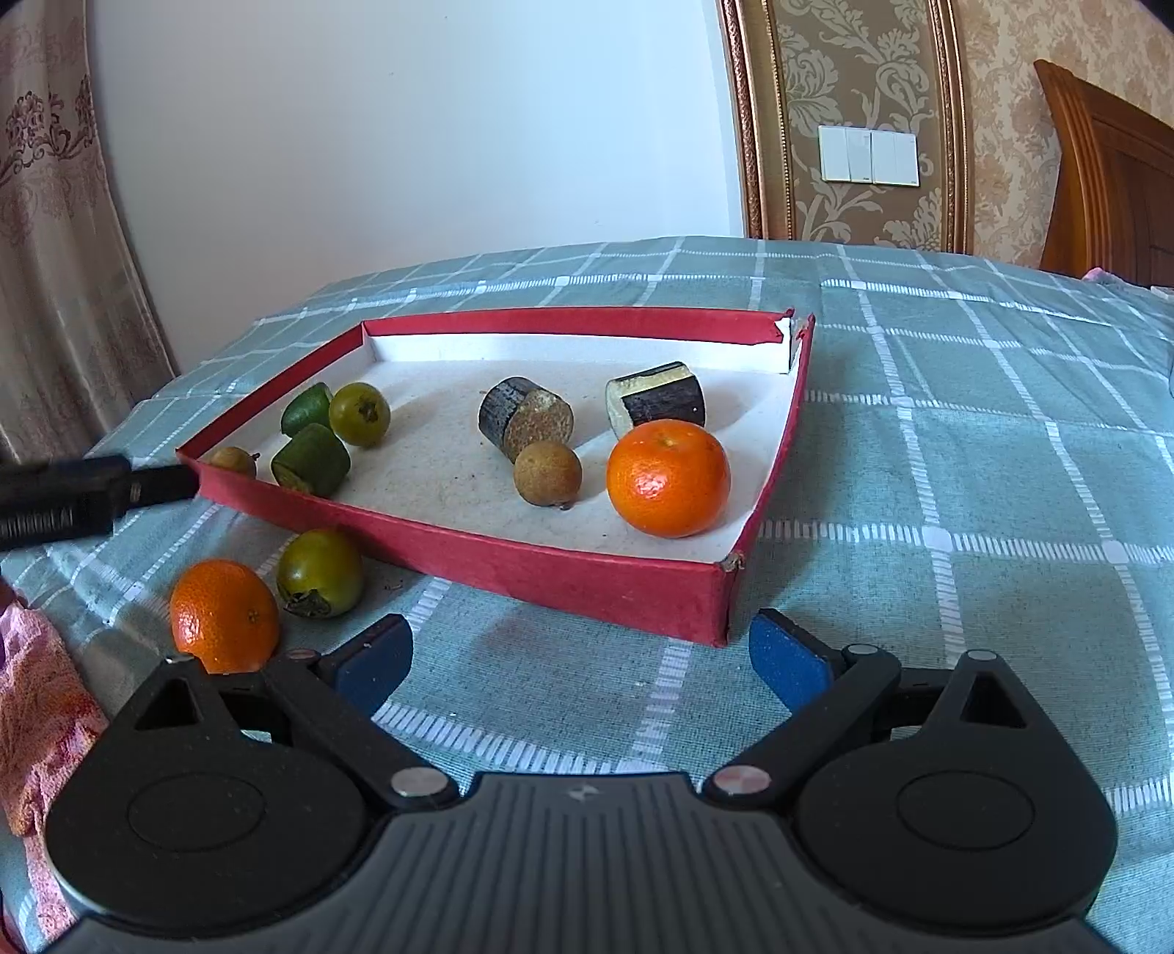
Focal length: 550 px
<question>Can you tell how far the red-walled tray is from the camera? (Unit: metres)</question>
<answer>about 0.151 m</answer>
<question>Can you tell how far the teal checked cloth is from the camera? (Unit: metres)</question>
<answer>about 0.199 m</answer>
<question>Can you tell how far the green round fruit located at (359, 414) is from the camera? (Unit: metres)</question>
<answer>about 0.275 m</answer>
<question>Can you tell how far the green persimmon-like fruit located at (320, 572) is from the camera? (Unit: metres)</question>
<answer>about 0.177 m</answer>
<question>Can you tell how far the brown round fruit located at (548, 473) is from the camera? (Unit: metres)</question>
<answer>about 0.211 m</answer>
